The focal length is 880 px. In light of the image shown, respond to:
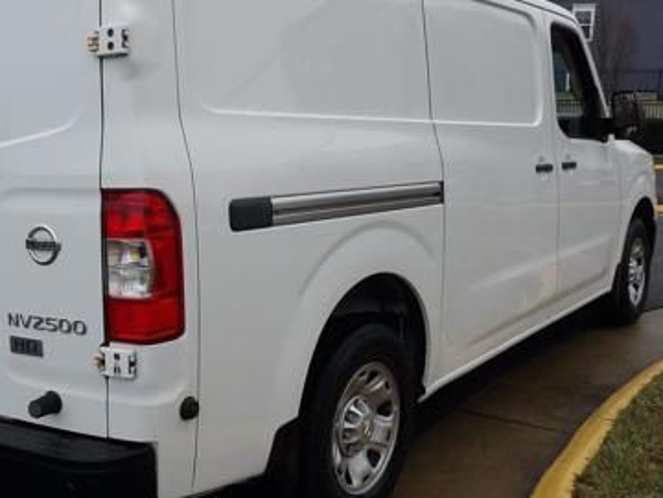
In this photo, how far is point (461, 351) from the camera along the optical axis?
13.7ft

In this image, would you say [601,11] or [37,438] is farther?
[601,11]

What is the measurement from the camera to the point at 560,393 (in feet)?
17.1

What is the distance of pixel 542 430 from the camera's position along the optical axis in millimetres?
4621

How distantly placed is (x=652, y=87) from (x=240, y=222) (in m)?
38.3

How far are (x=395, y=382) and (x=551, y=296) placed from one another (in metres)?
1.85

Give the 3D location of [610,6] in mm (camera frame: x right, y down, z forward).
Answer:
(11552, -10122, 38269)

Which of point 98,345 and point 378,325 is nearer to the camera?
point 98,345

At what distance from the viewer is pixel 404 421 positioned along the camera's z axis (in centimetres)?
370

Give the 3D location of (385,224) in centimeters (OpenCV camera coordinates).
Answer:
(20, -9, 340)

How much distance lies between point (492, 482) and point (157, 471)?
196 centimetres

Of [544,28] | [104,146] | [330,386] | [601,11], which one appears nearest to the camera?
[104,146]

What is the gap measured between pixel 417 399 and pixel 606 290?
277 centimetres

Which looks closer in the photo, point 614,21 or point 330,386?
point 330,386

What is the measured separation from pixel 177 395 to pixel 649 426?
2.63 meters

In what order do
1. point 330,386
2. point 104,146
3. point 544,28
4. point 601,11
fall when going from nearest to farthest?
point 104,146, point 330,386, point 544,28, point 601,11

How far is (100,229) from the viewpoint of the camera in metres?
2.41

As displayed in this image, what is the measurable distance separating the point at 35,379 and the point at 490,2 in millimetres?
2945

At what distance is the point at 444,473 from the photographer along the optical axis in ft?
13.4

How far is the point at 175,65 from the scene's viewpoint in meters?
2.50

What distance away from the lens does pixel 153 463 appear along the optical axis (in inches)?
97.6

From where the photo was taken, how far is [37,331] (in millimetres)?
2574

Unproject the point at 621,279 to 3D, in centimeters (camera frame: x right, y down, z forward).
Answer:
(204, 22, 650)
